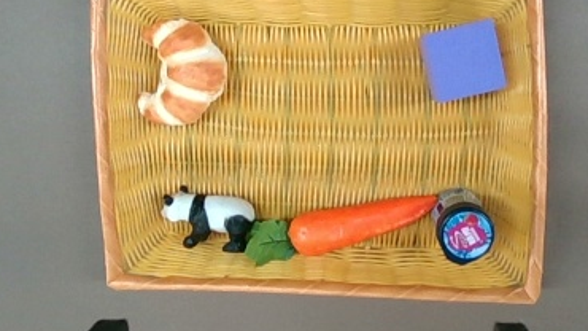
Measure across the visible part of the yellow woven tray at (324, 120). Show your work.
True size ≈ 39.6 cm
Edges: (97, 135), (545, 140)
Size in pixels = √((545 - 97)² + (140 - 135)²) = 448 px
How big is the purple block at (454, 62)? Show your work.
True size ≈ 6.3 cm
Edges: (427, 69), (500, 53)
Size in pixels = √((500 - 427)² + (69 - 53)²) = 75 px
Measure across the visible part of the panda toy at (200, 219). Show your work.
True size ≈ 8.6 cm
Edges: (163, 212), (250, 230)
Size in pixels = √((250 - 163)² + (230 - 212)²) = 89 px
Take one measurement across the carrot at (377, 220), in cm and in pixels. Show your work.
True size ≈ 13.6 cm
Edges: (289, 238), (431, 209)
Size in pixels = √((431 - 289)² + (238 - 209)²) = 145 px
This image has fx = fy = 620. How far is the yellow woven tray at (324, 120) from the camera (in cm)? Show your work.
Distance = focal length × true size / size in pixels = 620 × 39.6 / 448 = 54.8 cm
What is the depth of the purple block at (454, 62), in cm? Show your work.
Distance = focal length × true size / size in pixels = 620 × 6.3 / 75 = 52.1 cm
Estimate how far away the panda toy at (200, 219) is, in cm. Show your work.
Distance = focal length × true size / size in pixels = 620 × 8.6 / 89 = 59.9 cm
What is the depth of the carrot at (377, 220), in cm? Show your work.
Distance = focal length × true size / size in pixels = 620 × 13.6 / 145 = 58.2 cm
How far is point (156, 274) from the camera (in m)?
0.567
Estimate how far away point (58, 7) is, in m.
0.608
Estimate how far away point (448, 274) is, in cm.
56.6
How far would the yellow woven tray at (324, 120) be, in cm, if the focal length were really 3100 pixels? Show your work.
Distance = focal length × true size / size in pixels = 3100 × 39.6 / 448 = 274.0 cm
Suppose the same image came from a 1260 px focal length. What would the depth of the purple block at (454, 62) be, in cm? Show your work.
Distance = focal length × true size / size in pixels = 1260 × 6.3 / 75 = 105.8 cm
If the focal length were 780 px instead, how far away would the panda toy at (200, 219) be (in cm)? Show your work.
Distance = focal length × true size / size in pixels = 780 × 8.6 / 89 = 75.4 cm
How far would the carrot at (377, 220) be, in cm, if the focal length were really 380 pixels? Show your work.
Distance = focal length × true size / size in pixels = 380 × 13.6 / 145 = 35.6 cm
